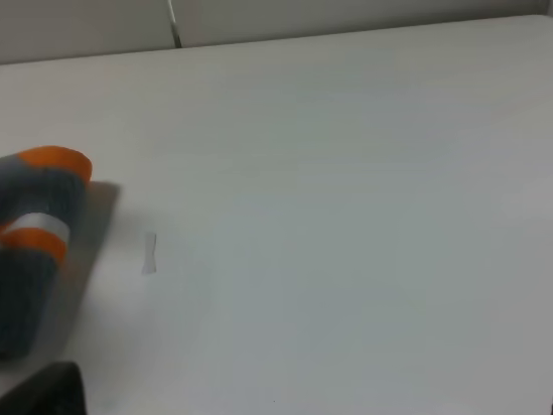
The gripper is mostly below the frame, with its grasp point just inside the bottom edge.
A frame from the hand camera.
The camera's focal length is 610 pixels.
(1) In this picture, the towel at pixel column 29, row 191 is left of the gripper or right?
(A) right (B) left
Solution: B
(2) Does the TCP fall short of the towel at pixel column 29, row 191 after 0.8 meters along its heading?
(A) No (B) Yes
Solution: A
